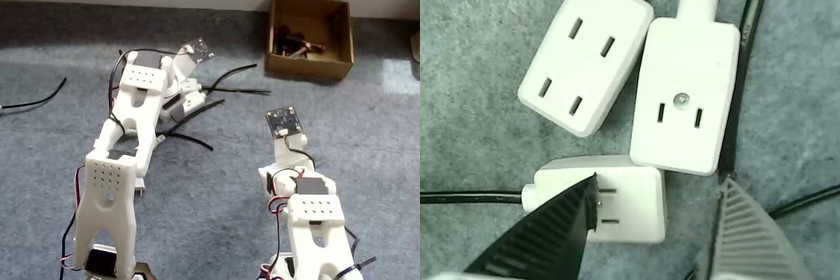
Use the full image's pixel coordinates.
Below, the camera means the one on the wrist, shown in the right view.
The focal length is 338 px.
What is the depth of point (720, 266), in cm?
8.1
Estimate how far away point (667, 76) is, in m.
0.103
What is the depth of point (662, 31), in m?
0.101
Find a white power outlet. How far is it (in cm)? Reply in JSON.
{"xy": [685, 95], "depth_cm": 10.5}
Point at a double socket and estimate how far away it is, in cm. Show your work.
Location: (586, 53)
Edges: (550, 25), (632, 67)
Size in pixels = sqrt((632 - 550)^2 + (67 - 25)^2) = 92 px
Physical size ≈ 2.9 cm
Distance = focal length * physical size / size in pixels = 338 * 2.9 / 92 = 10.7 cm
